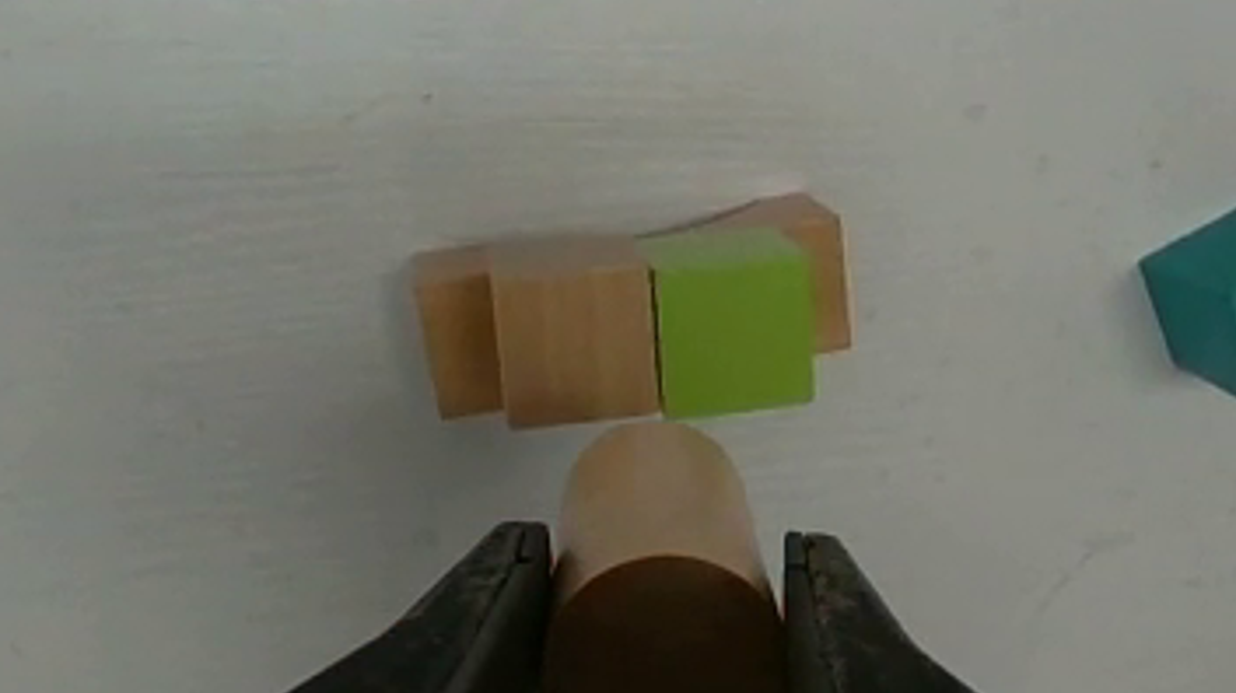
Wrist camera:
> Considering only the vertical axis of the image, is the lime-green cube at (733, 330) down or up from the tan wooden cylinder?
up
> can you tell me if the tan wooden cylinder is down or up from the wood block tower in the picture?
down
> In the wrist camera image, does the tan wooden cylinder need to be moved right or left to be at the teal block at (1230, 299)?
right
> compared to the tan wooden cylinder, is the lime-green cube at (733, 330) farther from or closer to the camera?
farther
